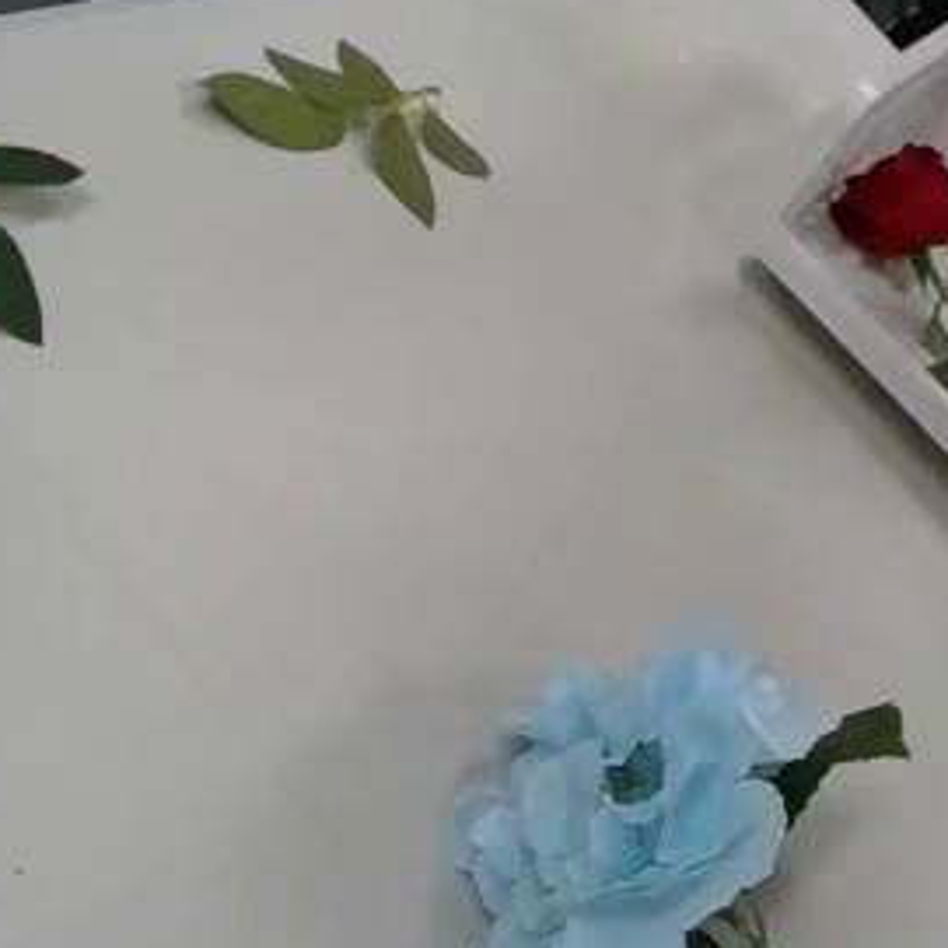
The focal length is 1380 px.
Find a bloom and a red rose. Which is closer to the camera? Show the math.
Bloom: at (603, 841), depth ≈ 41.2 cm
Red rose: at (914, 197), depth ≈ 84.2 cm
Compare the depths: 41.2 < 84.2
Answer: bloom
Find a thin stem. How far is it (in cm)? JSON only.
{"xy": [757, 928], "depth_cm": 51.6}
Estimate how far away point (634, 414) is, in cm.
66.2
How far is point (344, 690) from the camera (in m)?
0.479
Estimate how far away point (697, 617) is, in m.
0.605
